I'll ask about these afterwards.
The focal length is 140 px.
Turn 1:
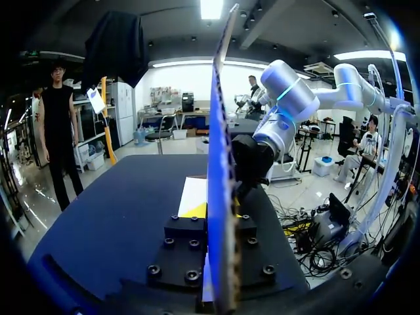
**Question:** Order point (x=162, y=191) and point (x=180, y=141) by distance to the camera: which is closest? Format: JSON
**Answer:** {"value": "point (x=162, y=191)"}

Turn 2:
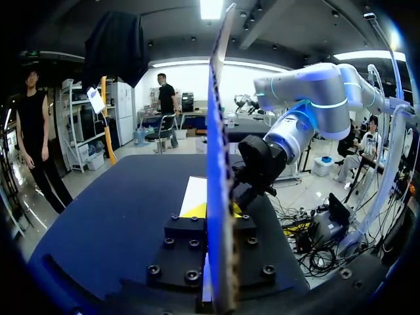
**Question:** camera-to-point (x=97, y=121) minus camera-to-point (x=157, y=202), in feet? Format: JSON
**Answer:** {"value_ft": 7.0}

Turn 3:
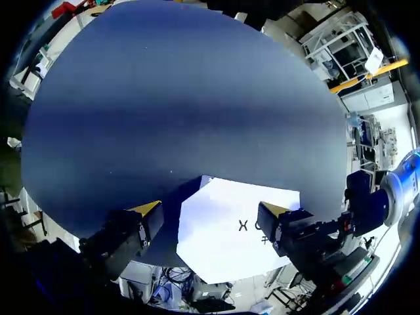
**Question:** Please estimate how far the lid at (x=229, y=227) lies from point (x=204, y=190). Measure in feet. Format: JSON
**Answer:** {"value_ft": 0.2}

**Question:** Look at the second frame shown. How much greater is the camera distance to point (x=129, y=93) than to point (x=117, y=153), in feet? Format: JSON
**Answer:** {"value_ft": 2.1}

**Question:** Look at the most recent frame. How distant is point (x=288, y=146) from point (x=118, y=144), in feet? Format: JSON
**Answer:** {"value_ft": 1.1}

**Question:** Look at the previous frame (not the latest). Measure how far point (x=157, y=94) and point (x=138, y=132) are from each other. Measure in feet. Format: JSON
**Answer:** {"value_ft": 6.2}

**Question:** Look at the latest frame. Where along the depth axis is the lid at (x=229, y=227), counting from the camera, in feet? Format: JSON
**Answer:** {"value_ft": 0.6}

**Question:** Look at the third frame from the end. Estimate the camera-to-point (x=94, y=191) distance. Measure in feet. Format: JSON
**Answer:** {"value_ft": 1.2}

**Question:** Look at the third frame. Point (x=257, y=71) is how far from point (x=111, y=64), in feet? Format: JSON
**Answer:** {"value_ft": 1.1}

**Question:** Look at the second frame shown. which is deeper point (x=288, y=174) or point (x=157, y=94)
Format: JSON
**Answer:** {"value": "point (x=157, y=94)"}

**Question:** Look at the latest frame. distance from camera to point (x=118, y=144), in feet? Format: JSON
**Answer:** {"value_ft": 0.6}

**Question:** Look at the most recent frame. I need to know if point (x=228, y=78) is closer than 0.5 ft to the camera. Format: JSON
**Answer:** {"value": false}

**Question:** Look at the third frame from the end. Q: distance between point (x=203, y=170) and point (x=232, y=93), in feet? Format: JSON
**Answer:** {"value_ft": 15.1}

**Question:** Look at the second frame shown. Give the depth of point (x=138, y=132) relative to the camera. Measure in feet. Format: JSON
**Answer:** {"value_ft": 11.0}

